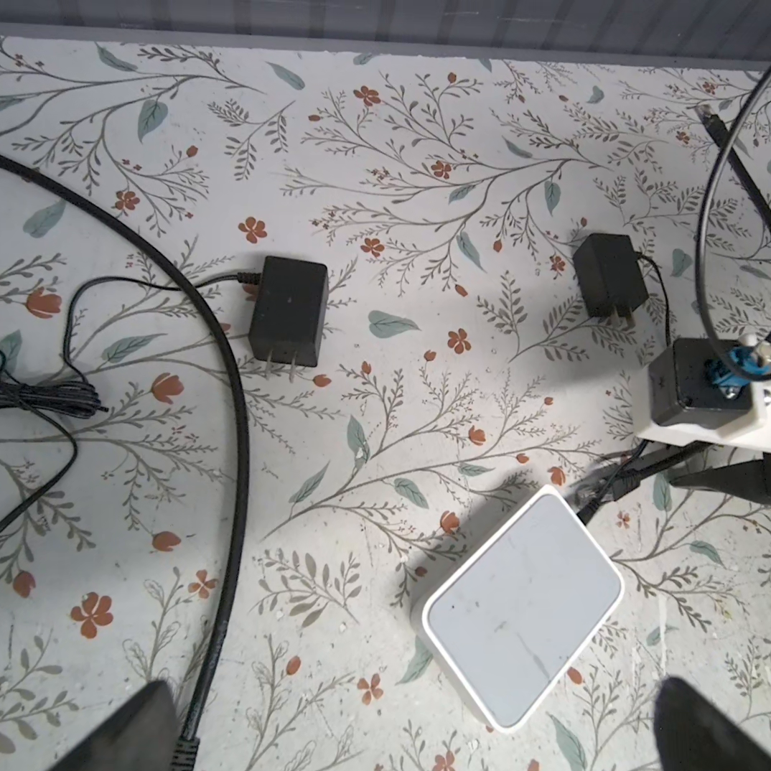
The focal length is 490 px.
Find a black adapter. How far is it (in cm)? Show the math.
Position in the image: (291, 297)
Edges: (280, 363), (297, 260)
Size in pixels = √((297 − 280)² + (363 − 260)²) = 104 px
True size ≈ 5.4 cm
Depth = focal length × true size / size in pixels = 490 × 5.4 / 104 = 25.4 cm
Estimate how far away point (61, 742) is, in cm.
19.8
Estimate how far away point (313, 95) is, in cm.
34.5
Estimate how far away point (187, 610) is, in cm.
22.5
